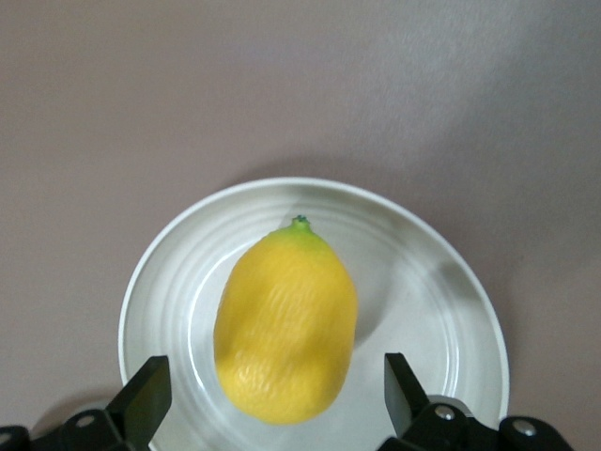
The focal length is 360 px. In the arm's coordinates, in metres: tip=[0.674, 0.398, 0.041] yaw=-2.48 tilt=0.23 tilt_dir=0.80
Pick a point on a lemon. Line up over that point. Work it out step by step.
Lemon: pixel (286, 324)
Spot straight below the gripper: (278, 359)
Error right in the picture ≈ 0.009 m
Error up in the picture ≈ 0.027 m
Picture right, in the arm's axes = (cos(yaw), sin(yaw)) = (cos(-2.48), sin(-2.48)) = (-0.789, -0.614)
Picture up, in the arm's axes = (-sin(yaw), cos(yaw)) = (0.614, -0.789)
Move = error right × picture right + error up × picture up = 0.009 × (-0.789, -0.614) + 0.027 × (0.614, -0.789) = (0.009, -0.027) m
New position = tip + move = (0.674, 0.398) + (0.009, -0.027) = (0.683, 0.371) m
Length of the move = √(0.009² + (-0.027)²) = 0.028 m
Lined up already (within 0.02 m)? 0.028 ≥ 0.02, so no
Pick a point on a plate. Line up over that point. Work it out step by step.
Plate: pixel (440, 310)
Spot straight below the gripper: (278, 359)
Error right in the picture ≈ 0.073 m
Error up in the picture ≈ 0.017 m
Picture right, in the arm's axes = (cos(yaw), sin(yaw)) = (cos(-2.48), sin(-2.48)) = (-0.789, -0.614)
Picture up, in the arm's axes = (-sin(yaw), cos(yaw)) = (0.614, -0.789)
Move = error right × picture right + error up × picture up = 0.073 × (-0.789, -0.614) + 0.017 × (0.614, -0.789) = (-0.047, -0.058) m
New position = tip + move = (0.674, 0.398) + (-0.047, -0.058) = (0.627, 0.340) m
Length of the move = √((-0.047)² + (-0.058)²) = 0.075 m
Lined up already (within 0.02 m)? 0.075 ≥ 0.02, so no
